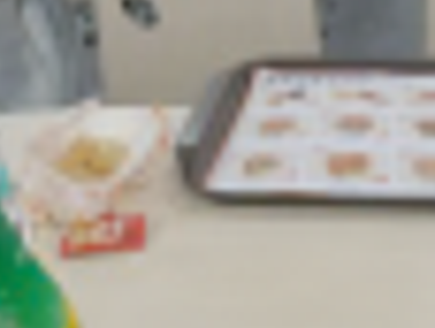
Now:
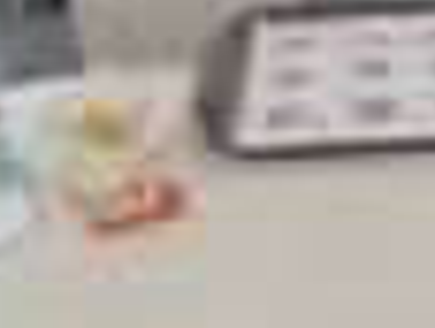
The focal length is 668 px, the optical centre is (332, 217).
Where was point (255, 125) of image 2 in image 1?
[231, 170]
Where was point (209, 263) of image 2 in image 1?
[155, 294]
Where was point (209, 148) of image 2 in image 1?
[181, 187]
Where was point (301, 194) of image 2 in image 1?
[256, 239]
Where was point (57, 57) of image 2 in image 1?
[110, 85]
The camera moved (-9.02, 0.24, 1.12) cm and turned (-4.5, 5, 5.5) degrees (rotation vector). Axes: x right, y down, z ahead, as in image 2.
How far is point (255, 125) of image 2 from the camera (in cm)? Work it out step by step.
Same point in image 1: (231, 170)
Lens distortion: small
With the camera's turn undone = (231, 170) rotated by (4.5, -5, -5.5) degrees = (163, 129)
Parallax in x = 163 − 255 = -92 px
Pixels from centre = 163 − 332 = -169 px
Depth = (focal length × move right − pixels from centre × move ahead) ÷ parallax = (668 × (-9.02) − (-169) × 1.12) ÷ (-92) = (-6025.36 − (-189.28)) ÷ (-92) = -5836.08 ÷ (-92) = 63.4 cm
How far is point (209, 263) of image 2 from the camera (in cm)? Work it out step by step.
Same point in image 1: (155, 294)
Lens distortion: too large to triangulate
Depth ≈ 50.6 cm
